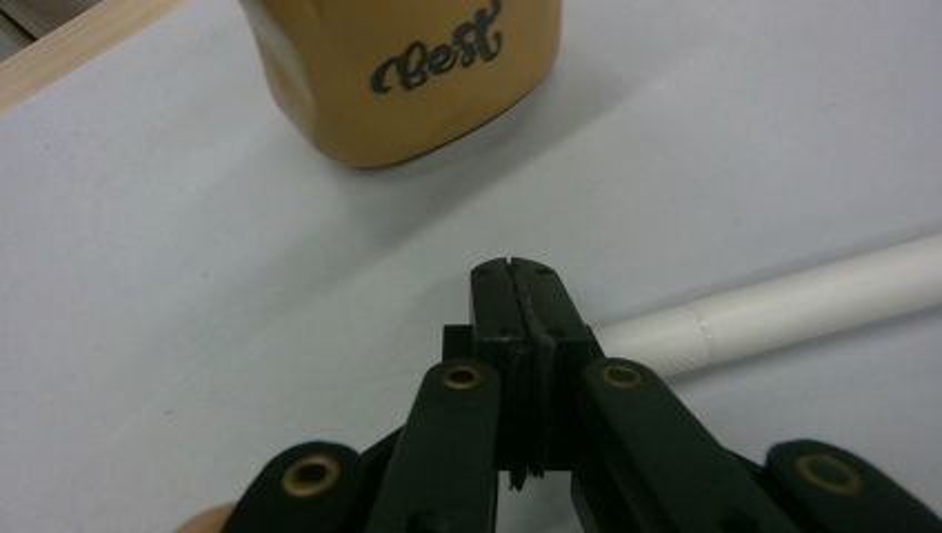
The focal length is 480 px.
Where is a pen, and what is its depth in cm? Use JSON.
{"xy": [800, 305], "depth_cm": 9.0}
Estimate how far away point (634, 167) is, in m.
0.122
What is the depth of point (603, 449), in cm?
6.2
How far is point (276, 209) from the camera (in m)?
0.142
